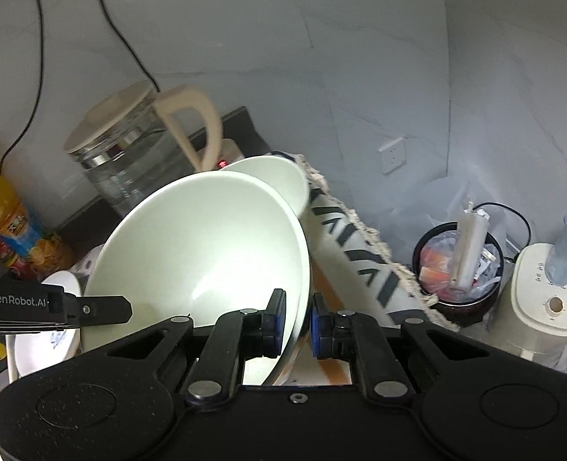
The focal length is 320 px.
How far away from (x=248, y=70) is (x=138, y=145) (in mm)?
263

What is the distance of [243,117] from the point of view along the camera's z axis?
539 millimetres

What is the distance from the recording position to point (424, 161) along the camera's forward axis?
85.9cm

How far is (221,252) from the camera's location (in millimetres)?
196

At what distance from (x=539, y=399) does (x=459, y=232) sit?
70.2cm

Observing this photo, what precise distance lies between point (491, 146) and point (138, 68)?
0.83 metres

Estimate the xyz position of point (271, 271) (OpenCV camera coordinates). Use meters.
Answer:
(-0.007, 0.023, 0.179)

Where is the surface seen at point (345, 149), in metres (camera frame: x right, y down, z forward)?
(0.143, -0.188, 0.709)

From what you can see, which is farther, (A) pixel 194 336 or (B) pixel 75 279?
(B) pixel 75 279

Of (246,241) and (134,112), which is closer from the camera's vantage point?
(246,241)

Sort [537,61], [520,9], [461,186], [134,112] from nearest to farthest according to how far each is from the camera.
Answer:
[134,112] < [520,9] < [537,61] < [461,186]

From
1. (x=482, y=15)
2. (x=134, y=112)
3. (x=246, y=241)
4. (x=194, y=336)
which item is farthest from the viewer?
(x=482, y=15)

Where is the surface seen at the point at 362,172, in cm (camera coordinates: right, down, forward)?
(20.2, -14.7, 78.1)

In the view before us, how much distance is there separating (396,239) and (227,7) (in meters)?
0.69

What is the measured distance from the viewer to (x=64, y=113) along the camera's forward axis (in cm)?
40.2

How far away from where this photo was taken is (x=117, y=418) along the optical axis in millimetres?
44

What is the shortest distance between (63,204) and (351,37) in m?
0.65

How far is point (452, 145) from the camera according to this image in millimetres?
851

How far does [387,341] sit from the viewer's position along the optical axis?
78 mm

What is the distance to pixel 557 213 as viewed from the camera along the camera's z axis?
564 mm

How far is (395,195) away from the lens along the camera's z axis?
0.89m

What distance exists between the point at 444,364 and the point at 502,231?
0.91 meters
